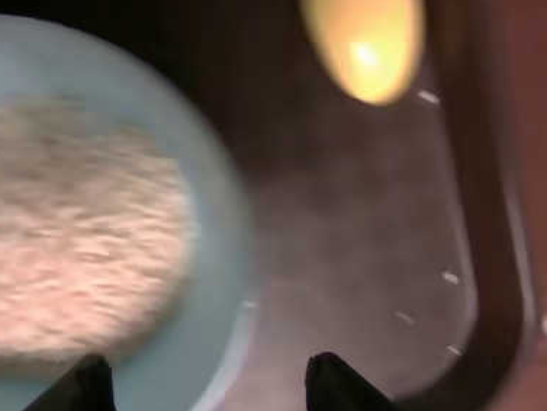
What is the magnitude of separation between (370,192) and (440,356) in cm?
7.1

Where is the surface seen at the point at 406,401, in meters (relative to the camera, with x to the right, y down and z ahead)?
(0.050, 0.075, 0.189)

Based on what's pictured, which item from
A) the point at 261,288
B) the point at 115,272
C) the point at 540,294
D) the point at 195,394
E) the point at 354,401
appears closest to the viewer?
the point at 354,401

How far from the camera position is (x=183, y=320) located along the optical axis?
0.145m

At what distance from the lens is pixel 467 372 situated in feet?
0.616

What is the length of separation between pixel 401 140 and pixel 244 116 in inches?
2.16

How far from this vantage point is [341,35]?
151 millimetres

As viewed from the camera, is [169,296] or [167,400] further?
[169,296]

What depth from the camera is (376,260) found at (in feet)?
0.578

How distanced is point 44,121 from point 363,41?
0.101 m

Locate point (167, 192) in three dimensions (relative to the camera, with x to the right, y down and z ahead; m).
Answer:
(-0.033, -0.004, 0.145)

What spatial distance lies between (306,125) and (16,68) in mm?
91

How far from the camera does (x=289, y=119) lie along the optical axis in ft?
0.523

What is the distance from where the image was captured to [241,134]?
0.157 meters

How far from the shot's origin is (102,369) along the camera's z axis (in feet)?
0.277

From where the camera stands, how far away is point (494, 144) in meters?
0.175

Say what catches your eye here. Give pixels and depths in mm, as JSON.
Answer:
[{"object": "brown tray", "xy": [347, 269], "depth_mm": 174}, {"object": "spoon", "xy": [362, 22], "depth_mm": 151}]

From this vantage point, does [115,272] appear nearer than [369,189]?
Yes
